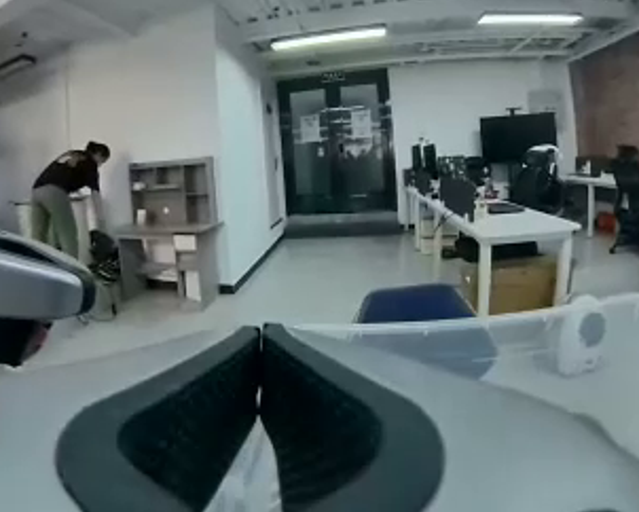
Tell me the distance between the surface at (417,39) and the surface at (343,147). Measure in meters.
1.95 meters
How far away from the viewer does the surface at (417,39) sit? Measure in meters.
3.33 meters
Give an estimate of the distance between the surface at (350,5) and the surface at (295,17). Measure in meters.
0.62 meters
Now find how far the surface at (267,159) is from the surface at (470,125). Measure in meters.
3.14 meters
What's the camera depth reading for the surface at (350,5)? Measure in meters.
2.71 meters
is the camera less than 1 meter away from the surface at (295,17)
no
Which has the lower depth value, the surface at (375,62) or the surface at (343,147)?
the surface at (375,62)
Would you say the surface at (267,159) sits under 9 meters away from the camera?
yes
